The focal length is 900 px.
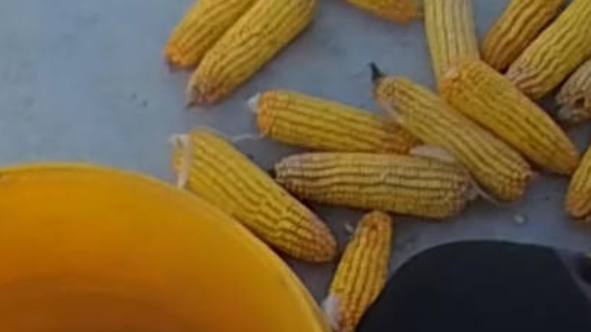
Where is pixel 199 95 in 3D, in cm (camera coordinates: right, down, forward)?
(-9.0, -6.7, 85.1)

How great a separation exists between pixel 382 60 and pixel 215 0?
0.18m

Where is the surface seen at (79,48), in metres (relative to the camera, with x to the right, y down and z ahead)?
(-0.214, -0.117, 0.898)

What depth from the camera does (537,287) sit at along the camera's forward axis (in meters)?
0.40

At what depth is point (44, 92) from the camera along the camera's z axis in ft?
2.88

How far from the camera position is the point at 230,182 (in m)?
0.79

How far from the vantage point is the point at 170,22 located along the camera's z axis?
912mm

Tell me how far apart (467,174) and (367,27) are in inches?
8.65

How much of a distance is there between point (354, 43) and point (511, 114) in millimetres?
193

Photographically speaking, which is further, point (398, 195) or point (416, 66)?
point (416, 66)

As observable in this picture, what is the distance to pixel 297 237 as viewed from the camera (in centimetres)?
78.0

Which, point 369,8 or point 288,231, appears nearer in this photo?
point 288,231

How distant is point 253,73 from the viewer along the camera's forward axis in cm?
87.8

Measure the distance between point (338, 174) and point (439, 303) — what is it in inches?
14.94

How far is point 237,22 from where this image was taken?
0.88 meters

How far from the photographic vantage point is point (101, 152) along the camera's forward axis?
0.86 metres

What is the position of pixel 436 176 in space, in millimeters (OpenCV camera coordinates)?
(124, 9, 787)

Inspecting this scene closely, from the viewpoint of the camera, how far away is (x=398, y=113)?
816 millimetres

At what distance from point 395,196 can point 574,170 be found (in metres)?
0.17

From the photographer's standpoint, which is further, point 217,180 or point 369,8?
point 369,8

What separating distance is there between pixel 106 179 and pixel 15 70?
461 mm
